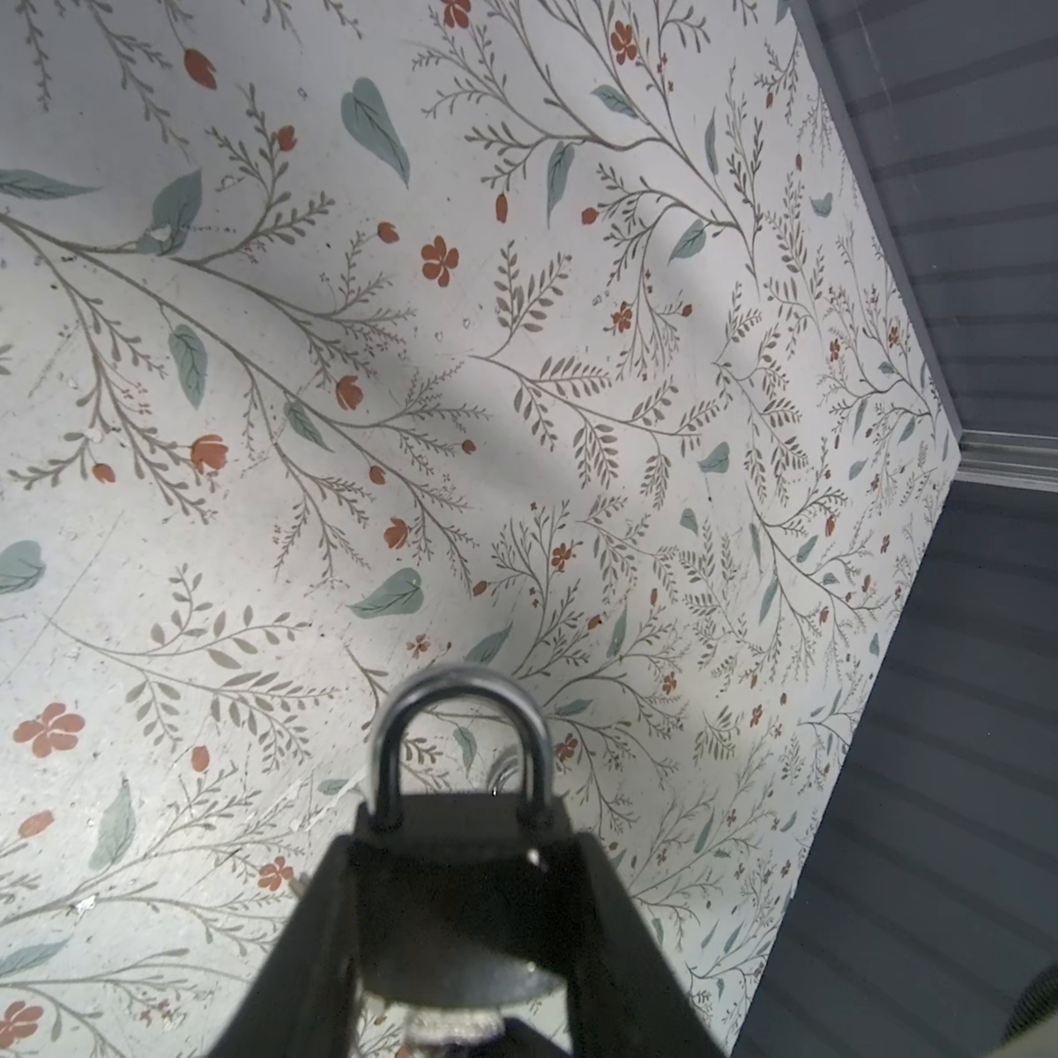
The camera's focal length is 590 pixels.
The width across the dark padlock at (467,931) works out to 0.032 m.
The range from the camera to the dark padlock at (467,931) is 0.086 m.
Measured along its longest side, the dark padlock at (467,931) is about 0.049 m.
